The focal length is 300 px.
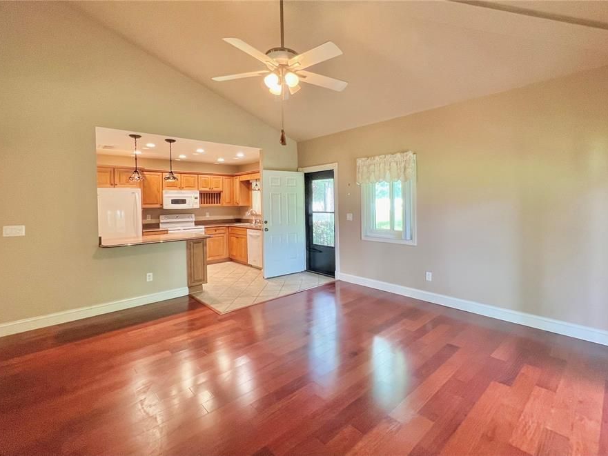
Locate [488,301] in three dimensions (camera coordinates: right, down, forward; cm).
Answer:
(229, 90, 348)

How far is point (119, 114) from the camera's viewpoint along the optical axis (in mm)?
3972

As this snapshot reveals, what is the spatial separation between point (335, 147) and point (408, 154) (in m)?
1.53

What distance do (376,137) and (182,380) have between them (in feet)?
13.2

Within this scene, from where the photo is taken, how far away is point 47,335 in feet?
11.2

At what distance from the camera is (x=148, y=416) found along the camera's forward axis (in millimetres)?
2051

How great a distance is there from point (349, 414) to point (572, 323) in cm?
268

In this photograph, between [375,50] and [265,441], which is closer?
[265,441]

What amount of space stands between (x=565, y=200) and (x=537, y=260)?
0.69 meters

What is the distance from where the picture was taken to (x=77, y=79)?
3712 mm

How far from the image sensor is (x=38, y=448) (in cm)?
183

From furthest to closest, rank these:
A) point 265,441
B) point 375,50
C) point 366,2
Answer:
point 375,50 → point 366,2 → point 265,441

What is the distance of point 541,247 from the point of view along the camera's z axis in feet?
9.97

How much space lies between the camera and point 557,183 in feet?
9.52

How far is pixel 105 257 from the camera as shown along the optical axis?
403cm

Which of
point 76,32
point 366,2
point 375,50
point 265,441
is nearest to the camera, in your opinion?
point 265,441

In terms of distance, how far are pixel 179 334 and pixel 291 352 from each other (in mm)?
1323

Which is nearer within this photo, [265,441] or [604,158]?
[265,441]

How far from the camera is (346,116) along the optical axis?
181 inches

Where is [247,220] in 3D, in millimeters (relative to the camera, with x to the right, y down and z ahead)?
(-1558, -217, 8476)

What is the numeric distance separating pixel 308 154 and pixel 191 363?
4.25 metres

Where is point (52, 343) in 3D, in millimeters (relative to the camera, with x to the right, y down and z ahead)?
(-2573, 1186, 3228)

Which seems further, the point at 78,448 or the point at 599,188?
the point at 599,188
